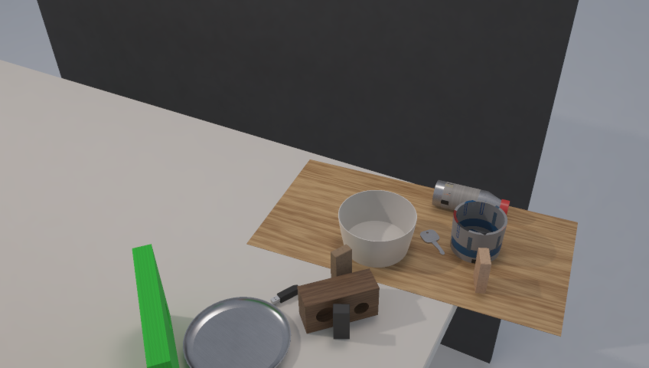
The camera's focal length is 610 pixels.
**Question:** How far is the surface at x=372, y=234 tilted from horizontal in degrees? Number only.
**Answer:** 0

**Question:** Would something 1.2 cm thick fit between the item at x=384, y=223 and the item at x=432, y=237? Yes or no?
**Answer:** yes

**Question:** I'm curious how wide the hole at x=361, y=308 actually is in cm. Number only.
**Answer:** 2.3

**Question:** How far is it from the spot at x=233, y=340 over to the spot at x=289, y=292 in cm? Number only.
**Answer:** 11.0

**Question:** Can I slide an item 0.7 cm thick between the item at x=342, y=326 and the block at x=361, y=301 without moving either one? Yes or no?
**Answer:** no

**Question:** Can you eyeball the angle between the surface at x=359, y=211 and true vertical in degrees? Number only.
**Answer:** 9

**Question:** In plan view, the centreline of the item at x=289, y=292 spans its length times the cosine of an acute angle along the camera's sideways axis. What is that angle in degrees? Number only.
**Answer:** 34

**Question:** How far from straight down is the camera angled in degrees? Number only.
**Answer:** 52

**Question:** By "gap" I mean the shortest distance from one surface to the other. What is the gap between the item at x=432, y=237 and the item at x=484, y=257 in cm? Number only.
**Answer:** 6.0

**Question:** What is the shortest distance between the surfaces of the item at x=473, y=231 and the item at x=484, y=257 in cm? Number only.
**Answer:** 2.6

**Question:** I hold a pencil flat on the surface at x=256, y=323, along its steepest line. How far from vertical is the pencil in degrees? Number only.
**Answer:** 90

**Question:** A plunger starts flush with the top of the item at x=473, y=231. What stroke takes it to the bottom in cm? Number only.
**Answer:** 5.8

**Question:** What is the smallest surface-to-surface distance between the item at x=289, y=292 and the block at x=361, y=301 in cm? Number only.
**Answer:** 3.0

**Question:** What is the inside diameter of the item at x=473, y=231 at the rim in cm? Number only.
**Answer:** 7.4

